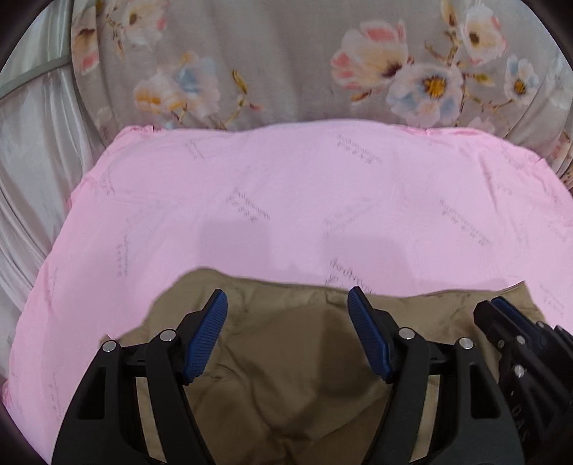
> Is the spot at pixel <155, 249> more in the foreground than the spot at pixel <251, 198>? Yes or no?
Yes
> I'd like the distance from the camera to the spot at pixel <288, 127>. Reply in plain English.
Estimated at 48.1 cm.
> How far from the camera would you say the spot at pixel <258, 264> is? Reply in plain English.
The spot at pixel <258, 264> sits about 25.9 cm away.
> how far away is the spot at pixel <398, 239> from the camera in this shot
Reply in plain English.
26.0 cm or so.
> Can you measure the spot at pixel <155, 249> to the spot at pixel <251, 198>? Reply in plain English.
It's about 17.0 cm.
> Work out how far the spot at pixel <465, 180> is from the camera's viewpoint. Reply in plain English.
I'd estimate 31.8 cm.
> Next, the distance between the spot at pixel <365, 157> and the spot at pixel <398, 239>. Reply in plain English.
The distance is about 18.8 cm.
